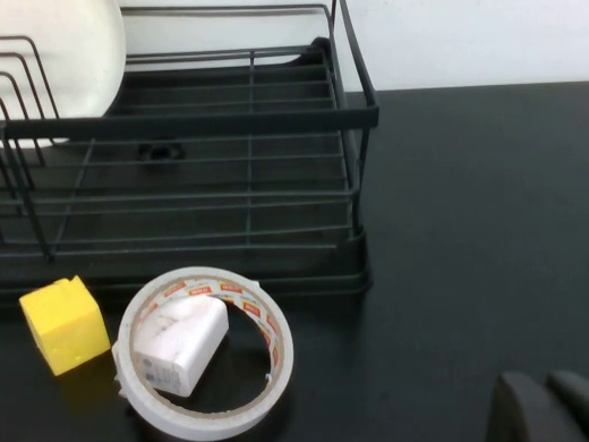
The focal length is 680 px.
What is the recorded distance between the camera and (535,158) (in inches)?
21.93

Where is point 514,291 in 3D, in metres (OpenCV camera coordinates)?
(0.139, 0.045, 0.441)

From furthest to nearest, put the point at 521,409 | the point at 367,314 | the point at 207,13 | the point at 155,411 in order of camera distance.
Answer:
1. the point at 207,13
2. the point at 367,314
3. the point at 155,411
4. the point at 521,409

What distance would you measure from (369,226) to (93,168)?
0.221 meters

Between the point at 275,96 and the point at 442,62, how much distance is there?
0.165m

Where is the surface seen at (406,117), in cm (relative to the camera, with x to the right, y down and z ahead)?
(9.7, -9.0, 60.4)

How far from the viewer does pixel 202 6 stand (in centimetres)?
62.3

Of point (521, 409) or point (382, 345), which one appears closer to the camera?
point (521, 409)

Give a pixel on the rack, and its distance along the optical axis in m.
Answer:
[247,121], 0.357 m

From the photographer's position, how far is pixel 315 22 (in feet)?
2.087

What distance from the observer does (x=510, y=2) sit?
2.053ft

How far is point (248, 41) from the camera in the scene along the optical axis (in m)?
0.645

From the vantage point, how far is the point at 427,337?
0.410 metres

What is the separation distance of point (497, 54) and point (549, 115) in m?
0.084

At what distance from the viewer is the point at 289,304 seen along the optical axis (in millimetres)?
428

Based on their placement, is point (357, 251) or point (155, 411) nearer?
point (155, 411)

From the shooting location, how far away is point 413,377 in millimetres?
386

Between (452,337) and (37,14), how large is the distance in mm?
372
